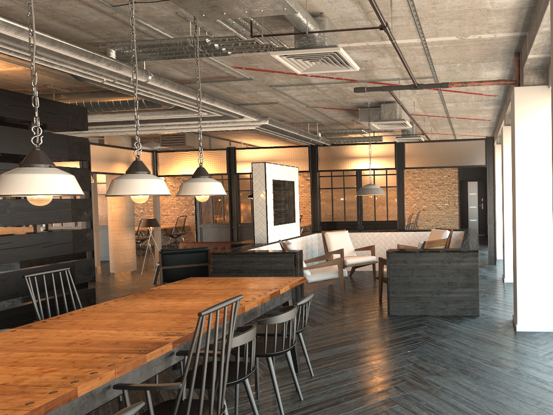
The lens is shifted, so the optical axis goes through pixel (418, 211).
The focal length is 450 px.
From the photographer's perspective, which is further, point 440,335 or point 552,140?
point 440,335

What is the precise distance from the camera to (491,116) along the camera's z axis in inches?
361

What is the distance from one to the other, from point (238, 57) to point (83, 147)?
8.27 feet

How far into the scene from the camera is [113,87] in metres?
4.85

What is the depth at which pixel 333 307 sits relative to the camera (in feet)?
20.5

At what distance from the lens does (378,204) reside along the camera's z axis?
11.1m

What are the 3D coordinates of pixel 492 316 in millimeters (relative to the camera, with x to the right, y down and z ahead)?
(911, 1297, 5559)

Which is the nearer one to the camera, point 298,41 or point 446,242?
point 298,41

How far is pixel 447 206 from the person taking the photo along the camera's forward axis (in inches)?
574

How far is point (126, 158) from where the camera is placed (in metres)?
9.75

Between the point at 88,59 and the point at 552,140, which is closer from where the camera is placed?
the point at 552,140

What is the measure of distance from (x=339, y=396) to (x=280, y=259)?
287cm

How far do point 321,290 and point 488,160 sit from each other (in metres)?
4.52

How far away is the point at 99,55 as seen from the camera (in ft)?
12.5

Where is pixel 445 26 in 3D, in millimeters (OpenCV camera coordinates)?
(242, -1744, 4230)

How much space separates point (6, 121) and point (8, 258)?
1.53 metres

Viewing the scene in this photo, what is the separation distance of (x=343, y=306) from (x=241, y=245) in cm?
216

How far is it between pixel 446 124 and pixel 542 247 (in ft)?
18.6

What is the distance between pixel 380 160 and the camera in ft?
32.7

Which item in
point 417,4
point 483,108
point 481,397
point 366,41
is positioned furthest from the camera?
point 483,108

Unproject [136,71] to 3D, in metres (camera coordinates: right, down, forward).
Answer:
(-1.78, -0.88, 2.83)

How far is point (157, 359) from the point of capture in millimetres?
2281

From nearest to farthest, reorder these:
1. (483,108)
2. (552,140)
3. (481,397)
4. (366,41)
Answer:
1. (552,140)
2. (481,397)
3. (366,41)
4. (483,108)
